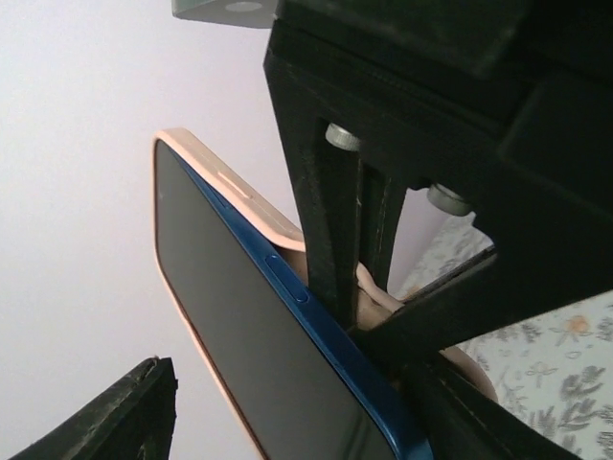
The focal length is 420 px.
**Question:** Is point 445,268 in excess of 90 centimetres from the lens? Yes or no?
**Answer:** No.

**Question:** Quick sanity check: point 249,182 more than 20 centimetres out from the camera? Yes or no?
**Answer:** Yes.

**Question:** Compute the depth of point 67,281 in camera coordinates. Use centimeters.
**Answer:** 37.8

**Question:** i need the depth for point 133,62
Use centimeters.
**Answer:** 36.0

**Question:** How far away from the viewer does point 39,338 sit (centimeters)?
**Answer:** 38.0

**Question:** For this image, determine the depth of point 346,323. Use centimeters.
**Answer:** 9.9

